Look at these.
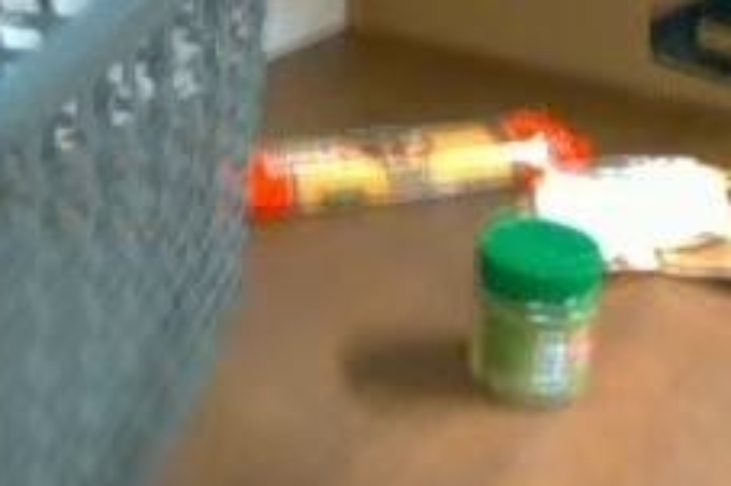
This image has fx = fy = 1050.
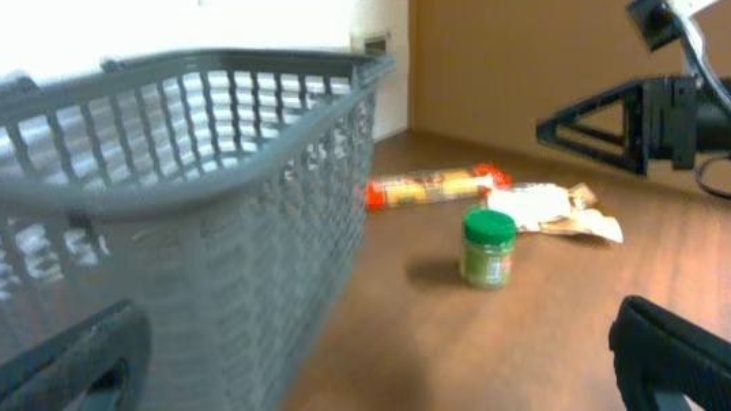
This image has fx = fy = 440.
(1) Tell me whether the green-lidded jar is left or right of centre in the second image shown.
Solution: right
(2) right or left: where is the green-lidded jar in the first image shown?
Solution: right
